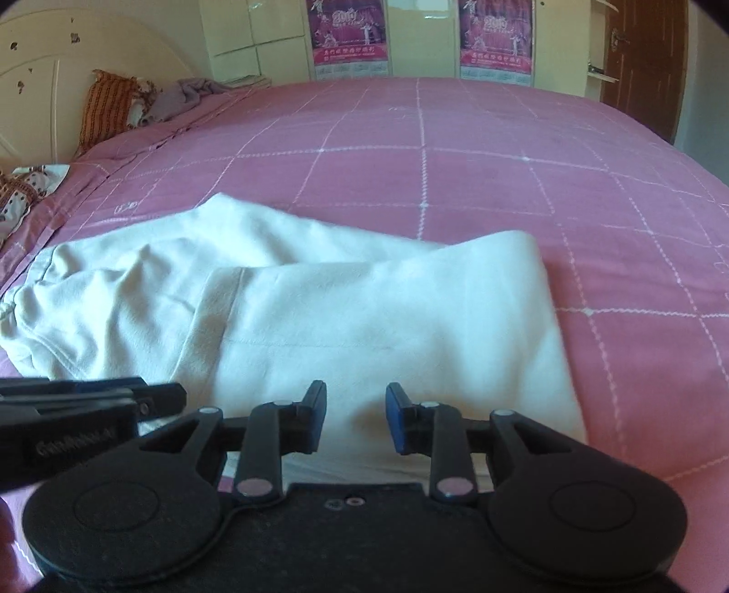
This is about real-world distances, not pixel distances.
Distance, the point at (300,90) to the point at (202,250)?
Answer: Approximately 99 cm
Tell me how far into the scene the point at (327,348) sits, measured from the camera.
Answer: Approximately 23 cm
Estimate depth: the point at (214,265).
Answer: Approximately 31 cm
